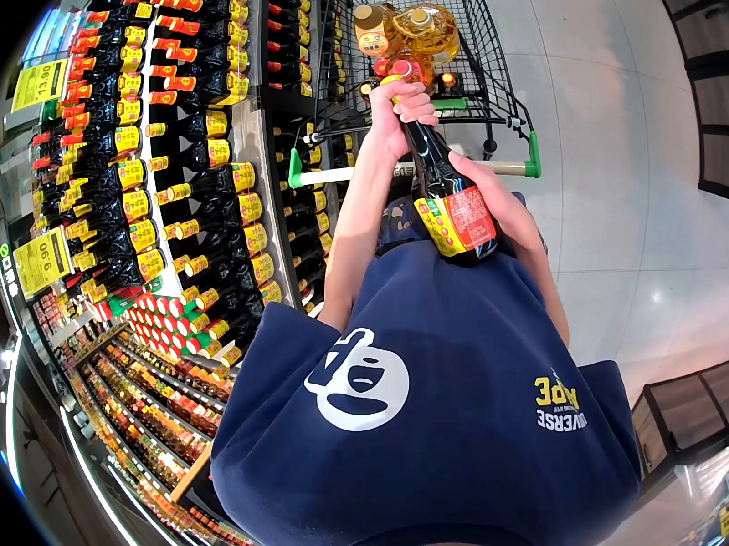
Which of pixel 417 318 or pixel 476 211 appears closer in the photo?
pixel 417 318

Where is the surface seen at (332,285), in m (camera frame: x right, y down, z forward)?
(-0.046, 0.018, 0.398)

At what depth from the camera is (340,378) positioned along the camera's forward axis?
229 millimetres

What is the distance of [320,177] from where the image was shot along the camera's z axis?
587mm

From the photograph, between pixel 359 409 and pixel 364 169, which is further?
pixel 364 169

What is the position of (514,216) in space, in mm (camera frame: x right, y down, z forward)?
(176, -68, 294)

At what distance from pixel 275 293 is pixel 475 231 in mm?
619

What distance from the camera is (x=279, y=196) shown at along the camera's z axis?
29.82 inches

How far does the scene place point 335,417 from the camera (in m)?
0.199

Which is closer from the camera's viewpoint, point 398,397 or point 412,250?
point 398,397

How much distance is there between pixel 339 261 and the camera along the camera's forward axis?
0.394 meters

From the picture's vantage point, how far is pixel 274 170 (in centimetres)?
72.3

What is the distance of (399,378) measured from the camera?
217 millimetres

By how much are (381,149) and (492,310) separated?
9.50 inches

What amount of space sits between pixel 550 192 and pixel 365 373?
4.668 feet

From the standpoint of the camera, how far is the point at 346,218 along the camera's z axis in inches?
15.24

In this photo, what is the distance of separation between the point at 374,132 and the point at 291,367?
0.297m

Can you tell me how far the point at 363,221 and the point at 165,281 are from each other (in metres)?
0.719

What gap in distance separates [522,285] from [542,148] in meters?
1.232

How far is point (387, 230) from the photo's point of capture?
464 millimetres

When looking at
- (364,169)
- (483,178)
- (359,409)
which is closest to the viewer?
(359,409)

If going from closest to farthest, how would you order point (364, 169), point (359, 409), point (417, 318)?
point (359, 409) → point (417, 318) → point (364, 169)

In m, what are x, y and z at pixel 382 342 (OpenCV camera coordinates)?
(0.016, 0.063, 0.250)
